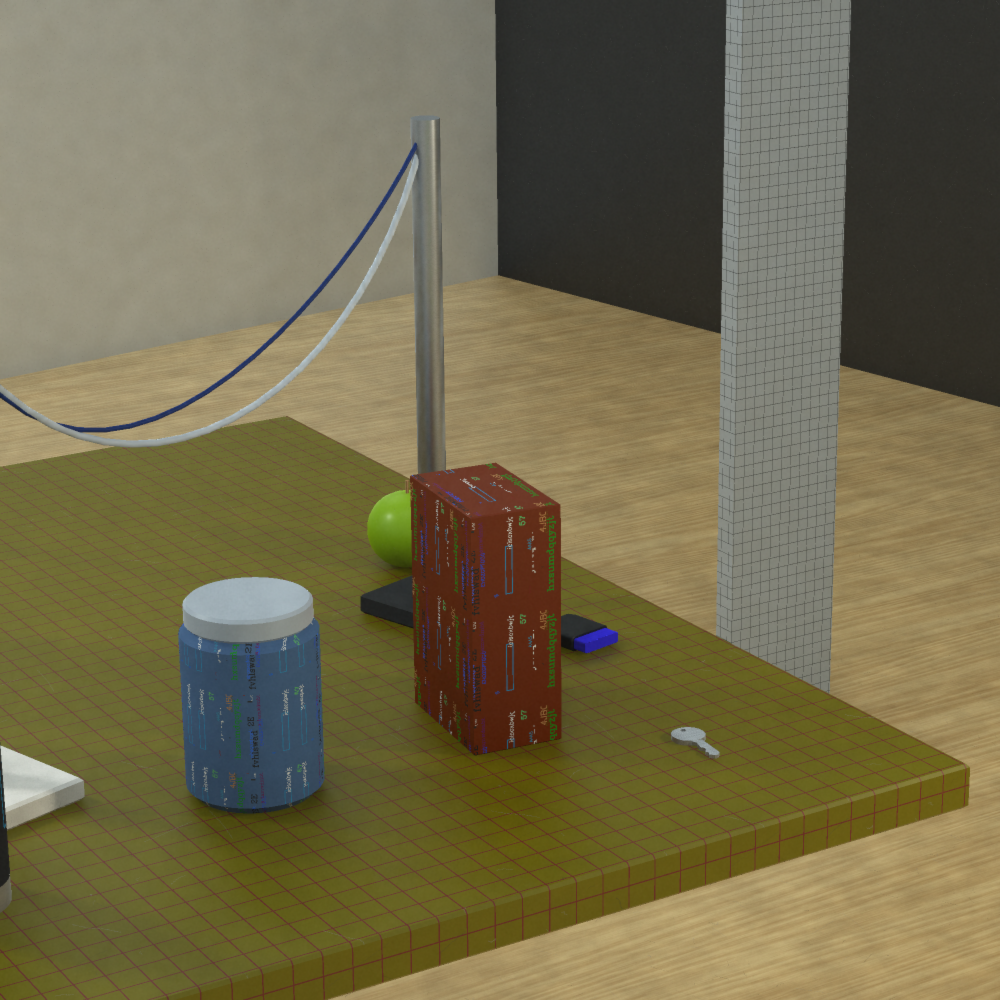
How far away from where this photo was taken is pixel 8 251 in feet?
16.072

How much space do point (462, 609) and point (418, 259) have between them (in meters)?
0.291

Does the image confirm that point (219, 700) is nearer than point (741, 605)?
Yes

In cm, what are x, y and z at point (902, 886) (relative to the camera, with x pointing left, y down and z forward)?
(-44.5, 42.8, 292.9)

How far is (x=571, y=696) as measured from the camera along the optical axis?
5.785ft

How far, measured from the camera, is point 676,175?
17.109 ft

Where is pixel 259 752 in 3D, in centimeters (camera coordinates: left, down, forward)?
(14.3, 15.0, 157.6)

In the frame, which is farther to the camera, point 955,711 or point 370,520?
point 955,711

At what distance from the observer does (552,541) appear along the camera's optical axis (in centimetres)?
165.1

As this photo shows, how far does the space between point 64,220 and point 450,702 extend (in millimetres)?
3422

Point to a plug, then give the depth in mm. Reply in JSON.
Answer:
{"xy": [585, 634], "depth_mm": 1844}

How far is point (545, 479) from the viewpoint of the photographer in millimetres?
4337

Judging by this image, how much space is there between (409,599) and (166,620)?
0.176m

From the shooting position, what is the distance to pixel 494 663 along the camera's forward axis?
1.658 metres

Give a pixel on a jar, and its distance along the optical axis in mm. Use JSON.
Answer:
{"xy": [251, 695], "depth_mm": 1564}

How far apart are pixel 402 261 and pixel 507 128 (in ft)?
1.194

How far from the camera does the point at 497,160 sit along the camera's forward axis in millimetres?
5623

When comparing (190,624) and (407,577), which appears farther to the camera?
(407,577)

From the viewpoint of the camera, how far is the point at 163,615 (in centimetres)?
191.6
